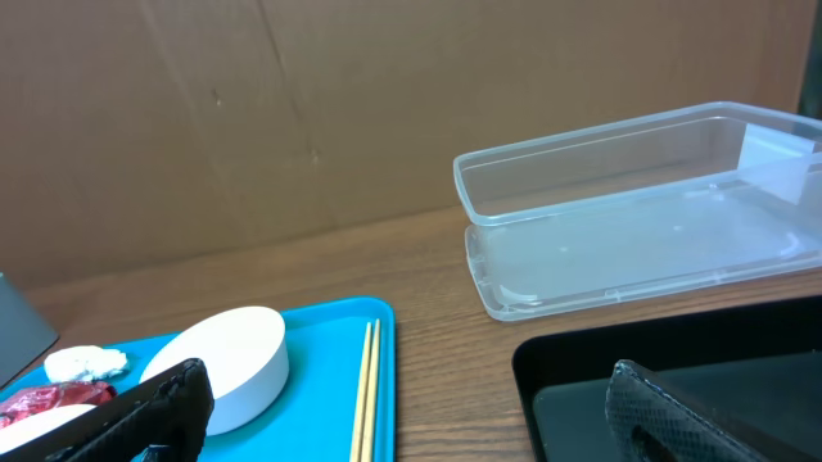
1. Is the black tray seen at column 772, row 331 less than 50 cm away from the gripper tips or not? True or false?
True
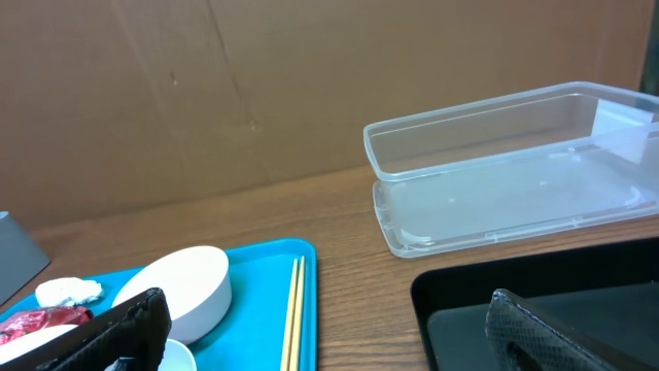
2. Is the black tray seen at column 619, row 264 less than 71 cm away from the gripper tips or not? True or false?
True
